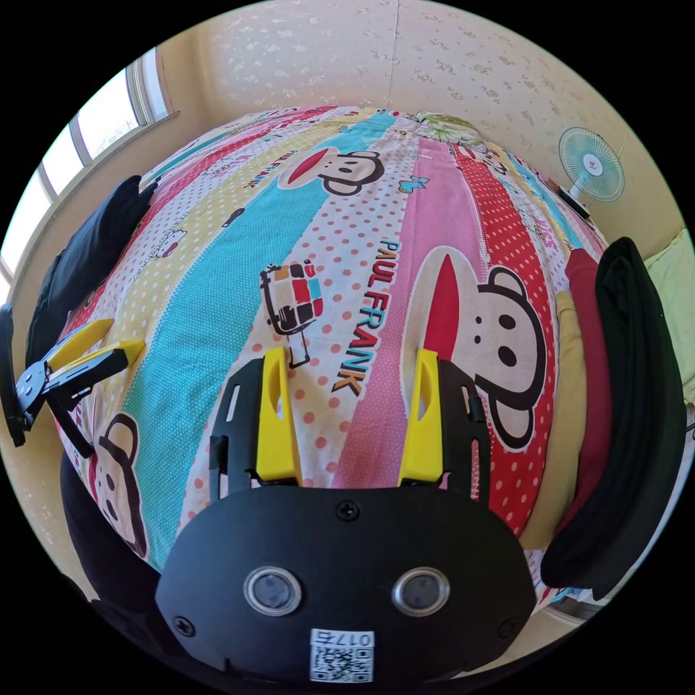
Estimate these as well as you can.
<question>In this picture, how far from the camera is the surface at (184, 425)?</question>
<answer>About 0.179m.</answer>
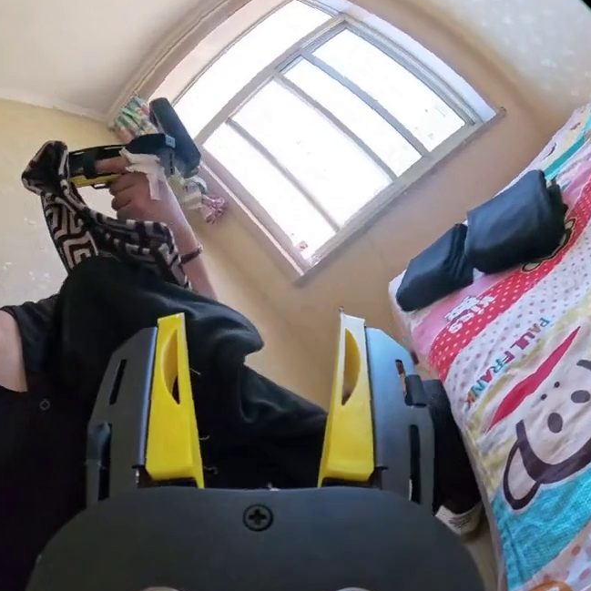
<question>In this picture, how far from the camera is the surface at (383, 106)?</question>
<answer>About 2.017m.</answer>
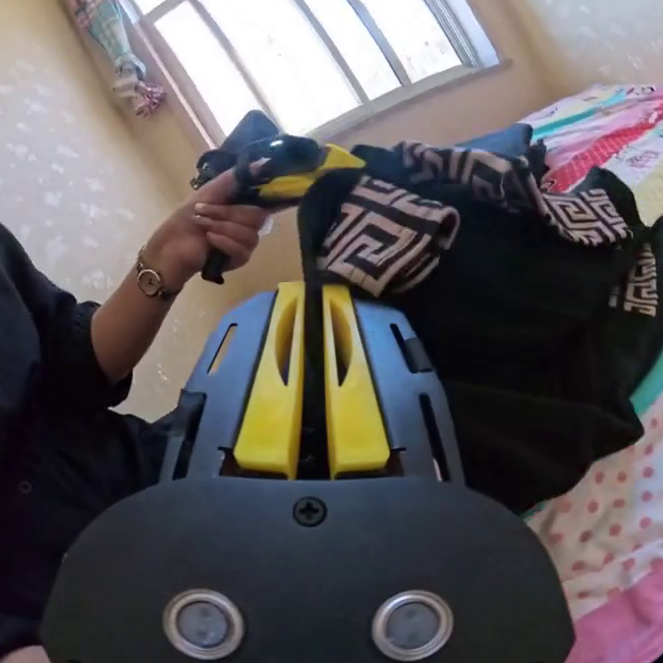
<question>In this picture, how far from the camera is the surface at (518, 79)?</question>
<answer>About 1.434m.</answer>
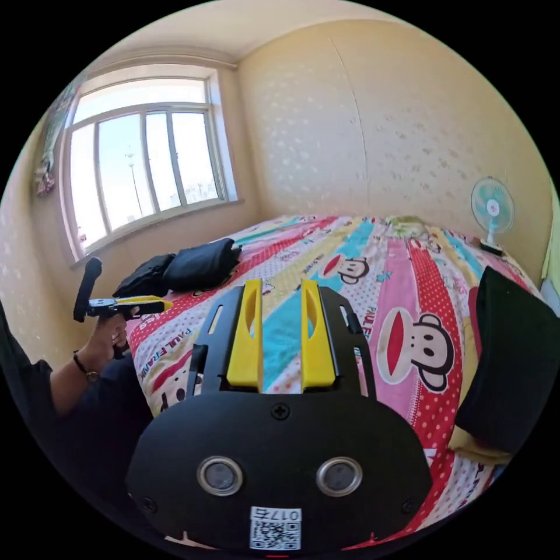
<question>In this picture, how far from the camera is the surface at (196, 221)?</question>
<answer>About 1.927m.</answer>
